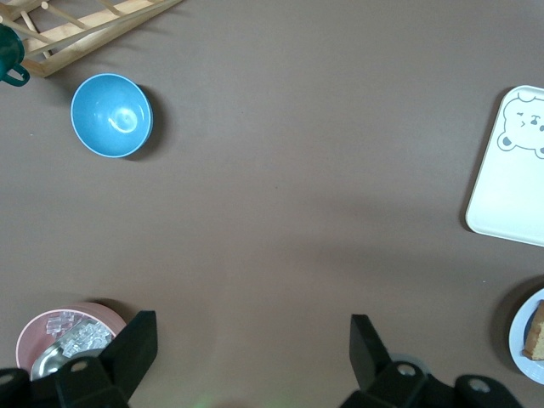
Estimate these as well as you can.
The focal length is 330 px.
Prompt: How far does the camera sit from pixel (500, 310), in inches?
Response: 25.3 inches

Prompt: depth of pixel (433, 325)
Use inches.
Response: 25.6 inches

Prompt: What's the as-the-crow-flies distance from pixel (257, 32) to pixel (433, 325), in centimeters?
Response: 64.2 centimeters

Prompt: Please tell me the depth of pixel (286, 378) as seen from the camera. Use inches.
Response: 26.6 inches

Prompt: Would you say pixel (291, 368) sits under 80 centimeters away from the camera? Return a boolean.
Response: true

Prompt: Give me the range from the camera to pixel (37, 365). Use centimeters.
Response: 61.4 centimeters

